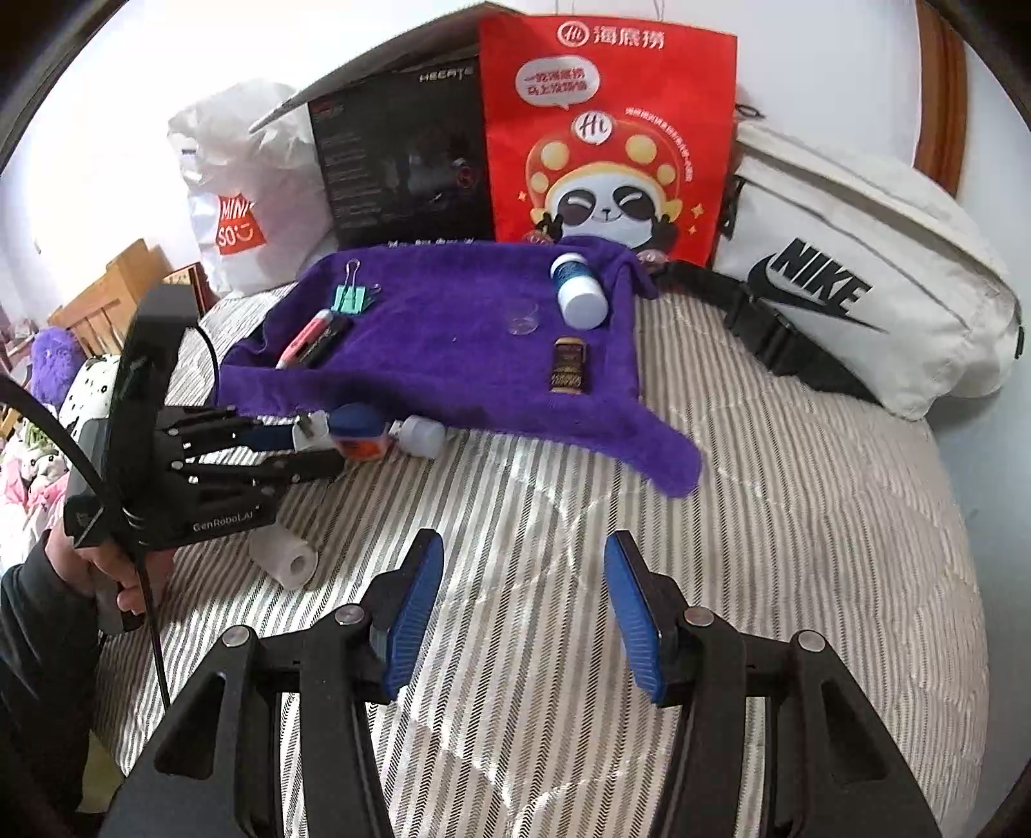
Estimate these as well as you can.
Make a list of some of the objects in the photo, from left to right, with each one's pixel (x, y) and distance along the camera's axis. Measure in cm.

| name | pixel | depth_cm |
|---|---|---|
| red marker pen | [321, 321] | 33.2 |
| black cardboard box | [402, 154] | 33.0 |
| purple towel | [457, 335] | 31.4 |
| small black gold bottle | [568, 369] | 26.5 |
| white pill bottle | [582, 302] | 28.9 |

